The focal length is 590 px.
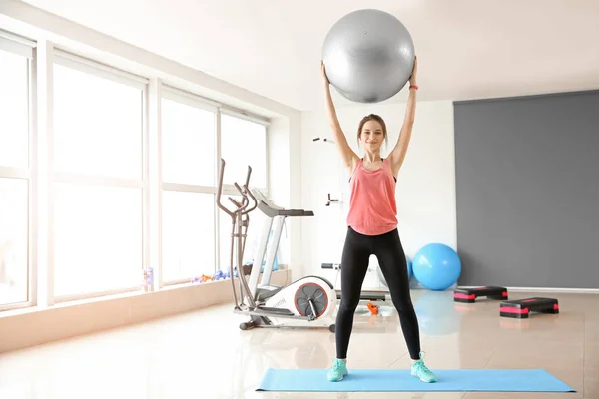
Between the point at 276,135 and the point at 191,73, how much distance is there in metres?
2.34

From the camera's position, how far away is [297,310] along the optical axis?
14.8ft

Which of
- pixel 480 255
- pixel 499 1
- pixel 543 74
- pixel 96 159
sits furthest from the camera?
pixel 480 255

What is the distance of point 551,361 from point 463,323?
1.50 metres

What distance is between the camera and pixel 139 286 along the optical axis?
5652mm

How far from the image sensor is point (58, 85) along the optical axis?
16.1 ft

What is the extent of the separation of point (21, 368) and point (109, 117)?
8.79 feet

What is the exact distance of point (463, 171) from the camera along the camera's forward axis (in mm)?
7527

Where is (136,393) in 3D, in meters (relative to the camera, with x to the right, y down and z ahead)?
(-0.78, 0.93, 2.80)

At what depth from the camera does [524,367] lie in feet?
10.5

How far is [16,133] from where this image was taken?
448cm

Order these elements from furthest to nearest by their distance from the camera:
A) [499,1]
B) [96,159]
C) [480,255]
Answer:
[480,255], [96,159], [499,1]

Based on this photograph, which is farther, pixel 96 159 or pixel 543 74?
pixel 543 74

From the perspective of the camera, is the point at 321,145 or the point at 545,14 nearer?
the point at 545,14

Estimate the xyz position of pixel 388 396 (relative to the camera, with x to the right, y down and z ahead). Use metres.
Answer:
(0.40, 0.89, 2.64)

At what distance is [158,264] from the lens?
18.5 feet

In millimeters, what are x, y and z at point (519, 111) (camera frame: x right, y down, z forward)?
(2768, -1111, 7359)

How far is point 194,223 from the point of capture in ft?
21.6

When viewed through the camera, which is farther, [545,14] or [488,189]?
[488,189]

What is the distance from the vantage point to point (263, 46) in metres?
5.21

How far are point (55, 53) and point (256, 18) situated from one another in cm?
168

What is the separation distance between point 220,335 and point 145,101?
8.56ft

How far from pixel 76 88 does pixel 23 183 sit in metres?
1.04
